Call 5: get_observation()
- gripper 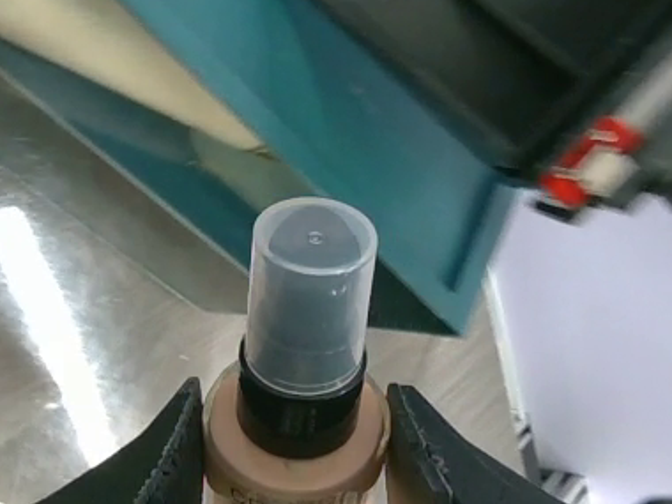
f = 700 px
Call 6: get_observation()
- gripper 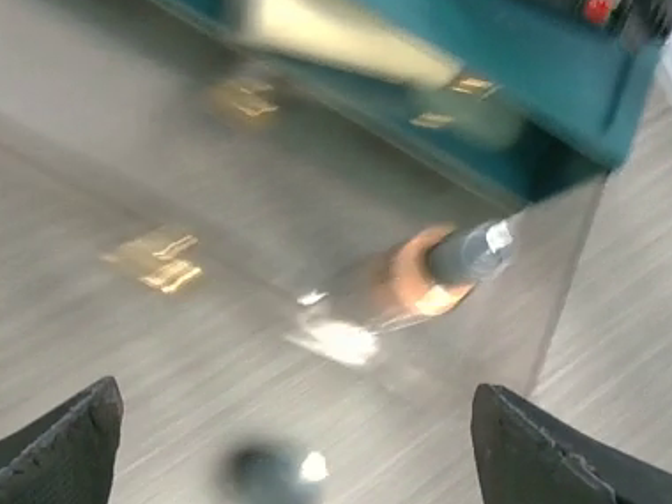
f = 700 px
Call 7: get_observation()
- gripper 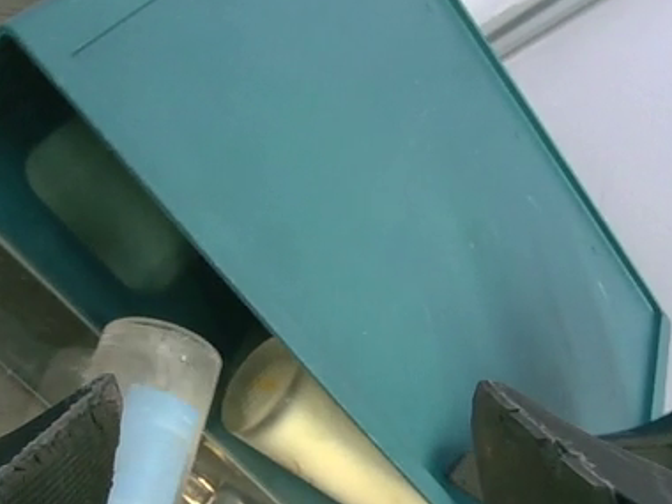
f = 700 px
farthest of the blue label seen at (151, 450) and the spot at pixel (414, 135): The spot at pixel (414, 135).
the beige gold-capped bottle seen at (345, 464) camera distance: 25.2cm.
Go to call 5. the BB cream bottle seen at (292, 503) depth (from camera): 11.6cm.
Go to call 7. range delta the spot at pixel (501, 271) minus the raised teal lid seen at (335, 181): 6.2cm.
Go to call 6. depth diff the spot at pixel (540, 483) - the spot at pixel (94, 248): -28.1cm.
